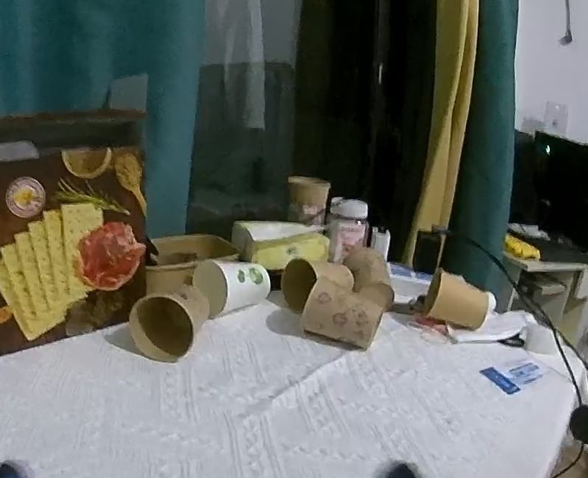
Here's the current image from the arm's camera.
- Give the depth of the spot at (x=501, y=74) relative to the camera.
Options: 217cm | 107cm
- 107cm
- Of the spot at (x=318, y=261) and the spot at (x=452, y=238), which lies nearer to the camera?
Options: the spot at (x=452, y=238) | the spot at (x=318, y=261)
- the spot at (x=318, y=261)
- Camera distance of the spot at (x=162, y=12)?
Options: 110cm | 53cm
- 53cm
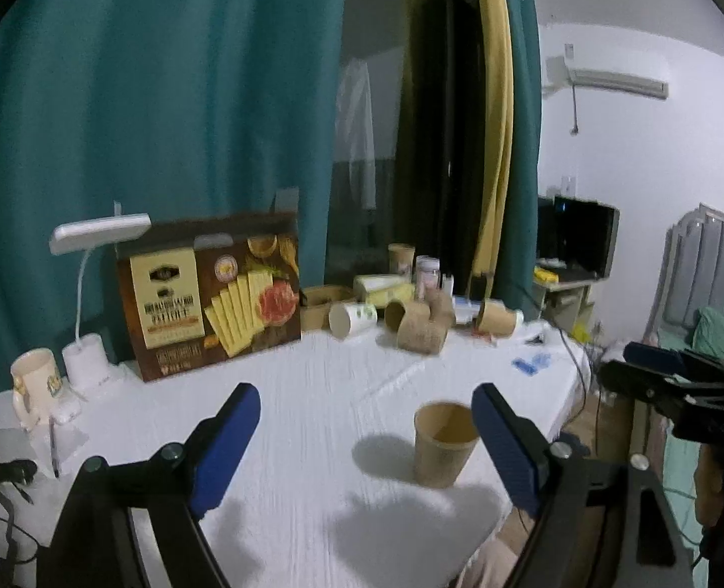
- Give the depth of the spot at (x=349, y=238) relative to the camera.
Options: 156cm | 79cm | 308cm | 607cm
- 156cm
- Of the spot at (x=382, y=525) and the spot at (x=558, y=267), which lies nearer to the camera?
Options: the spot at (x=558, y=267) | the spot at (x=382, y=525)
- the spot at (x=382, y=525)
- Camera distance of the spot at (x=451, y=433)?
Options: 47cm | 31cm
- 31cm
